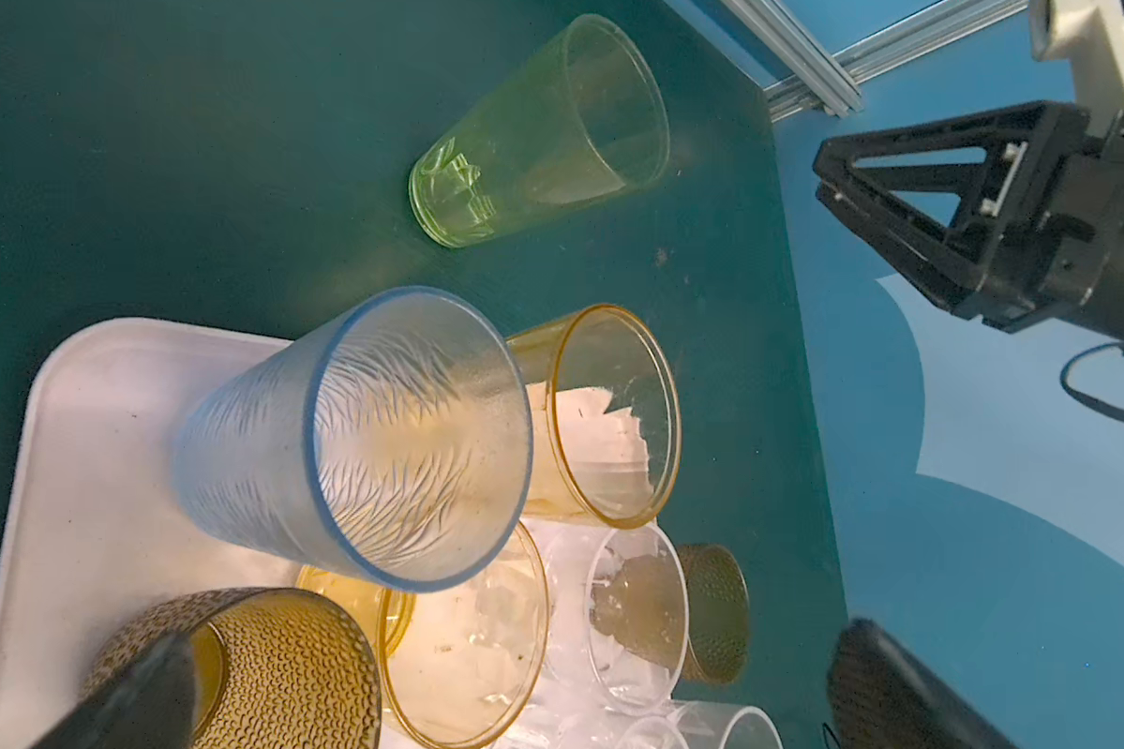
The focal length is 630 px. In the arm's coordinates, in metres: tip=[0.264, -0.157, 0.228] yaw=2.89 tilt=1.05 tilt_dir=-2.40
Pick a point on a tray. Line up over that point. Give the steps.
Tray: pixel (104, 548)
Going straight down, the gripper lands at: (118, 590)
Offset right in the picture ≈ -0.008 m
Offset up in the picture ≈ 0.014 m
Picture right, in the arm's axes = (cos(yaw), sin(yaw)) = (cos(2.89), sin(2.89)) = (-0.969, 0.249)
Picture up, in the arm's axes = (-sin(yaw), cos(yaw)) = (-0.249, -0.969)
Move = offset right × picture right + offset up × picture up = -0.008 × (-0.969, 0.249) + 0.014 × (-0.249, -0.969) = (0.004, -0.016) m
Goal = tip + move = (0.264, -0.157) + (0.004, -0.016) = (0.268, -0.173) m
Length of the move = √(0.004² + (-0.016)²) = 0.016 m
Lined up before the move (within 0.02 m)? 0.016 < 0.02, so yes
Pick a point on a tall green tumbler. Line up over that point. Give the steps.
Tall green tumbler: pixel (560, 142)
Going straight down, the gripper lands at: (118, 590)
Offset right in the picture ≈ 0.118 m
Offset up in the picture ≈ 0.175 m
Picture right, in the arm's axes = (cos(yaw), sin(yaw)) = (cos(2.89), sin(2.89)) = (-0.969, 0.249)
Picture up, in the arm's axes = (-sin(yaw), cos(yaw)) = (-0.249, -0.969)
Move = offset right × picture right + offset up × picture up = 0.118 × (-0.969, 0.249) + 0.175 × (-0.249, -0.969) = (-0.158, -0.140) m
Goal = tip + move = (0.264, -0.157) + (-0.158, -0.140) = (0.106, -0.297) m
Length of the move = √((-0.158)² + (-0.140)²) = 0.211 m
Lined up before the move (within 0.02 m)? 0.211 ≥ 0.02, so no
